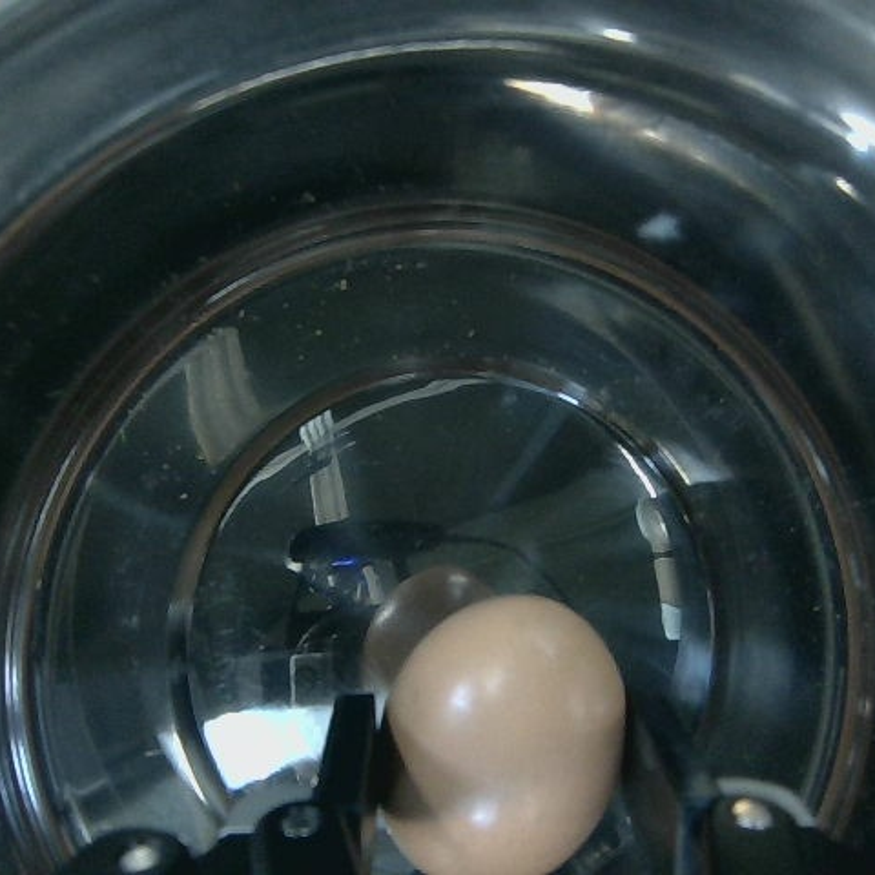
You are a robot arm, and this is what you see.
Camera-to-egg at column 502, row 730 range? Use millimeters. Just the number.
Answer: 140
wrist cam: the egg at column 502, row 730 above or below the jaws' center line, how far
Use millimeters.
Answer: up 12
